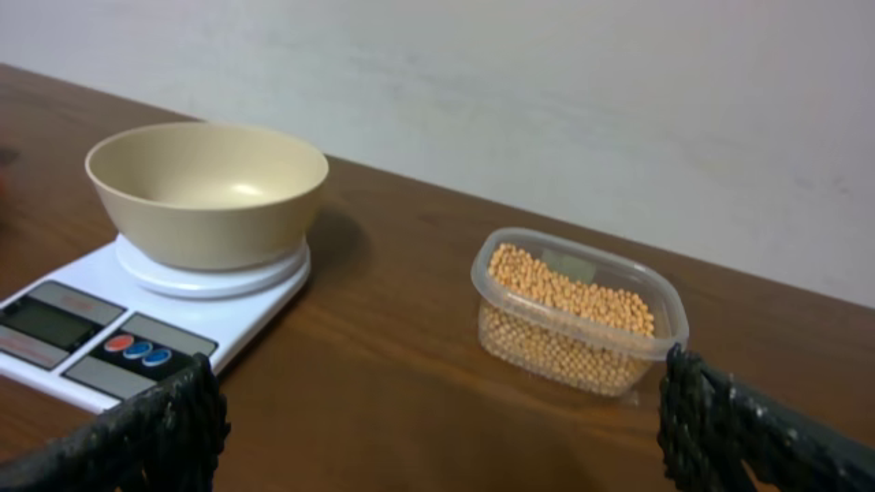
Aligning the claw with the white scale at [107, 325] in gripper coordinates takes 21.5 cm left and 9.8 cm down.
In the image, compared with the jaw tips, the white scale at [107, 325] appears higher.
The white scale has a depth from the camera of 28.8 cm.
